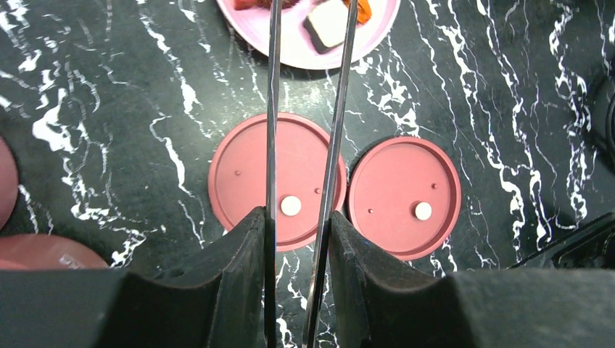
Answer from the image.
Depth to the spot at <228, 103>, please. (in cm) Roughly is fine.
32 cm.
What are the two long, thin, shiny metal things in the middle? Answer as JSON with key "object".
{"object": "gripper fingers"}
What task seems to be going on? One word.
Serving
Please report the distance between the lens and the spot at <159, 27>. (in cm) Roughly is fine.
30 cm.
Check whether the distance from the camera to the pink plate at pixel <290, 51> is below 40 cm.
Yes.
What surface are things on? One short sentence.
They are on a dark, marble-patterned surface with white veins.
